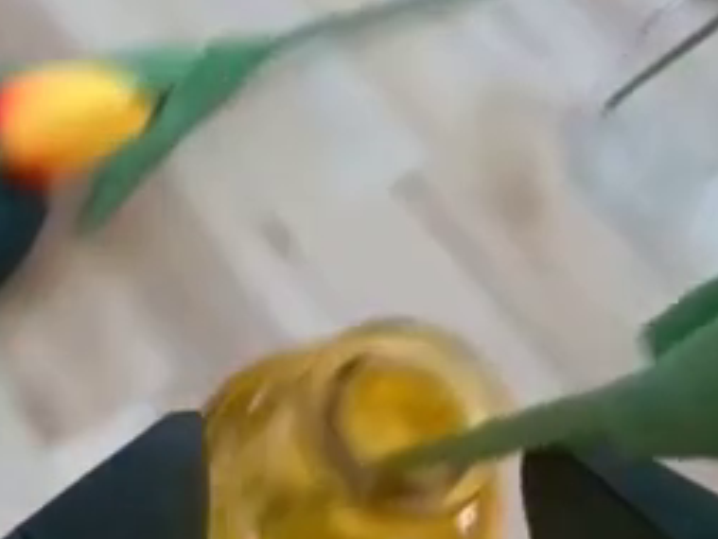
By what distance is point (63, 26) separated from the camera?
0.336 m

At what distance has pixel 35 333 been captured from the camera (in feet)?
0.888

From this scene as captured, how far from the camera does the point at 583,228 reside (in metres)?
0.355

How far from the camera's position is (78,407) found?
0.861ft

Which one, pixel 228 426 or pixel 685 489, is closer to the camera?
pixel 685 489

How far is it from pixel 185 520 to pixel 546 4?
0.376 m

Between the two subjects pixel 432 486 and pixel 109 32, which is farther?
pixel 109 32

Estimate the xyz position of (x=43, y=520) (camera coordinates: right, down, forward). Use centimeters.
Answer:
(-2.6, 2.1, 7.2)

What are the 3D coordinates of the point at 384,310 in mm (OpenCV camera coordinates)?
(8, 14, 311)

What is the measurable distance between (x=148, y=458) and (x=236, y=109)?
0.264 m

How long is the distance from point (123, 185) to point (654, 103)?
214 mm

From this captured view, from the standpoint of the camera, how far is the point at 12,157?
0.257 meters

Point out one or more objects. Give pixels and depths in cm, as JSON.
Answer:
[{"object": "stem", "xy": [498, 441], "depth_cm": 10.9}]

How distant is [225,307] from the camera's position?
0.293 meters

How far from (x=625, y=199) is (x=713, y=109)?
0.154ft

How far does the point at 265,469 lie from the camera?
0.154 metres

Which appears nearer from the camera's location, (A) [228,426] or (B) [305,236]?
(A) [228,426]

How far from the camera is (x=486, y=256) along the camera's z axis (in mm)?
335
